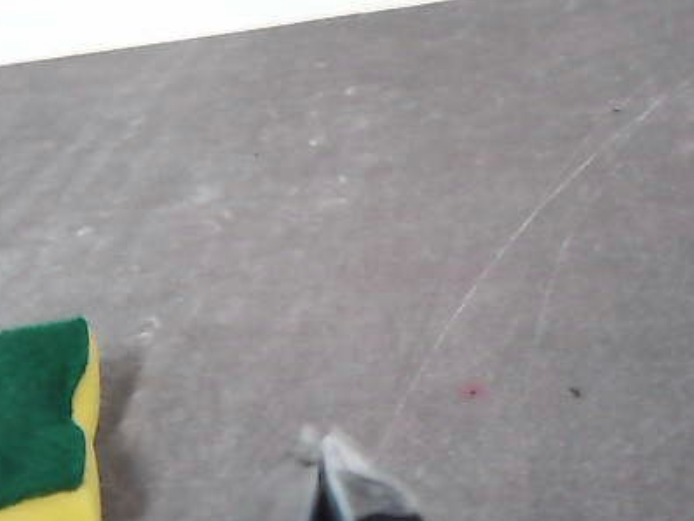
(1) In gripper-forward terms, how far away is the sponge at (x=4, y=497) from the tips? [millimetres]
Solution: Around 101 millimetres
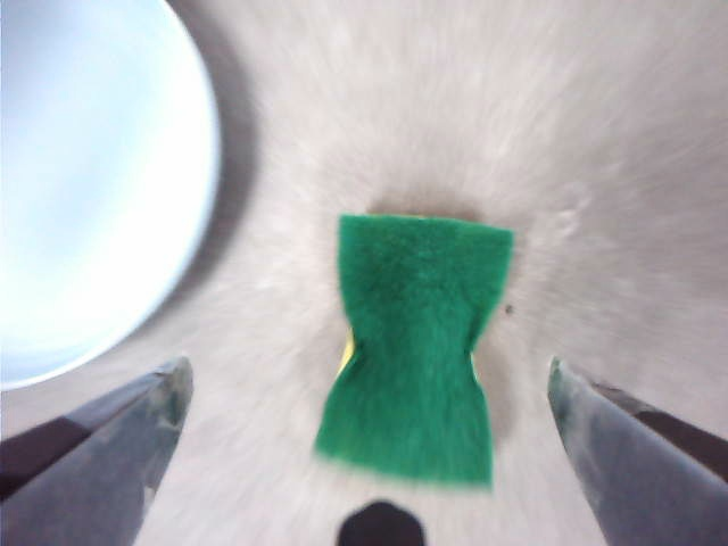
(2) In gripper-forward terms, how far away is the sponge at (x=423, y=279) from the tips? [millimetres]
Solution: Around 58 millimetres
